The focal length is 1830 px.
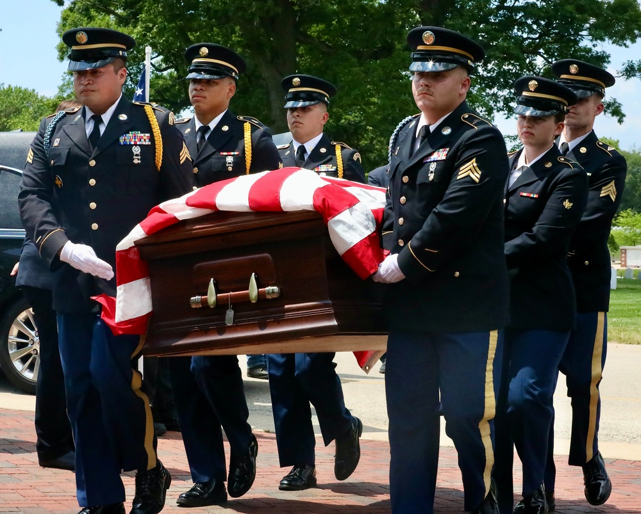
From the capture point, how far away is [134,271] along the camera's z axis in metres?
8.08

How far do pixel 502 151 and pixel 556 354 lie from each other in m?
1.85

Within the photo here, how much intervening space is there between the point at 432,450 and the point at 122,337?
1591mm

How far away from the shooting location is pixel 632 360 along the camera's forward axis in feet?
69.7

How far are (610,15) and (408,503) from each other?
4179cm

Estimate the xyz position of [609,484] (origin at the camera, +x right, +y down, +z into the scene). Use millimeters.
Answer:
(1515, 1195, 9571)

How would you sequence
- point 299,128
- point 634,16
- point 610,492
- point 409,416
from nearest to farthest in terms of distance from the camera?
point 409,416 → point 610,492 → point 299,128 → point 634,16

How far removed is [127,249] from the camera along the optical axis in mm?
8066

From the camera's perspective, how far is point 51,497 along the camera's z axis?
903 cm

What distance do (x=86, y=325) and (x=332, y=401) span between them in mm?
2255

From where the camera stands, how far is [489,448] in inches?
294

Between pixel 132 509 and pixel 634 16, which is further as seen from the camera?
pixel 634 16

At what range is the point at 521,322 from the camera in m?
8.92

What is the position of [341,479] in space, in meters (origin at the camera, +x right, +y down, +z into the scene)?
(0.12, 1.24, 10.22)

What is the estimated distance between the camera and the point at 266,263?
24.6ft

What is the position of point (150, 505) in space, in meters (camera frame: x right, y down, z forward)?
(-0.78, 1.14, 8.37)

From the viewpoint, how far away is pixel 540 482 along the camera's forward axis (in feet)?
28.7

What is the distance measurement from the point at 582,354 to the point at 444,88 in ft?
9.40

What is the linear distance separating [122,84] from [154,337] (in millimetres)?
1448

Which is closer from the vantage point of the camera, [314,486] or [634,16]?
[314,486]

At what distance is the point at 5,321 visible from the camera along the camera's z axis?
1516cm

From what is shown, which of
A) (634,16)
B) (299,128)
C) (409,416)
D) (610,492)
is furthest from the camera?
(634,16)

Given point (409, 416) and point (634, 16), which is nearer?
point (409, 416)
